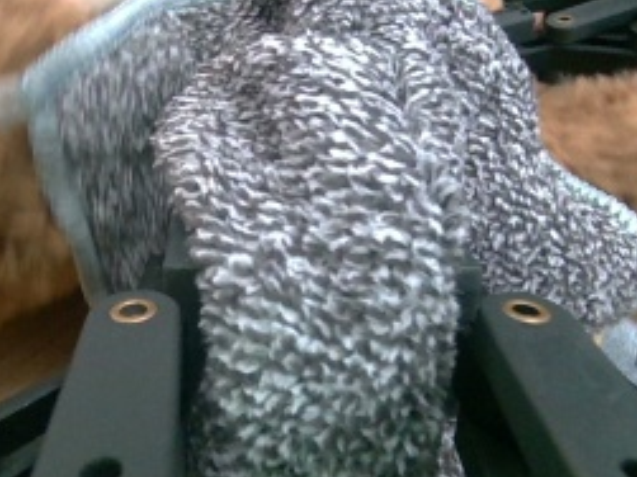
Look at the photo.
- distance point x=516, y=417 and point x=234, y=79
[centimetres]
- 6.5 centimetres
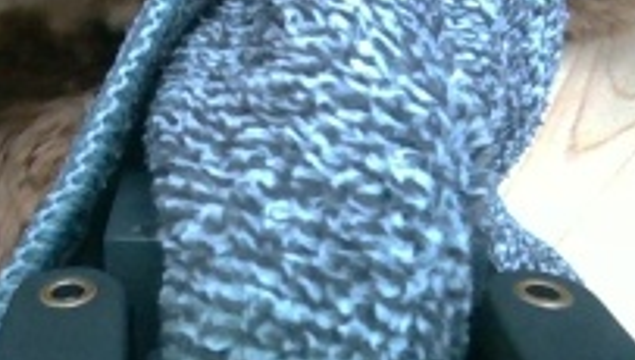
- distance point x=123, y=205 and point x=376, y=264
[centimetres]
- 3.3 centimetres
